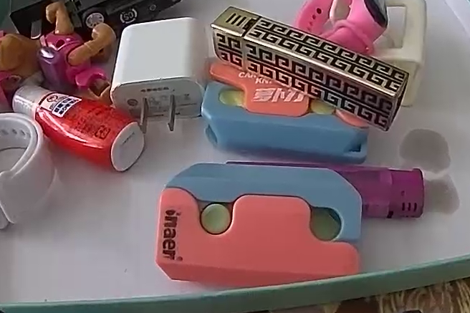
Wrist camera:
[request] Measuring horizontal pixel position from the image's left edge, is the pink watch farther from that edge than the white charger?
[reply] Yes
[request] Should the camera pan left to bring the gold patterned bar to the centre of the shot?
[reply] No
[request] If a robot that mixes up left and right were told to grab the one on the left in this view, which of the purple tube or the gold patterned bar would it grab?
[reply] The purple tube
[request] If the arm picks up objects in order from the right of the image to the left, which does it grab first, the white charger or the purple tube?
[reply] The purple tube
[request] Loading items starting from the right side of the image, is the red glue bottle at (91, 130) loaded before or after the pink watch?
[reply] After
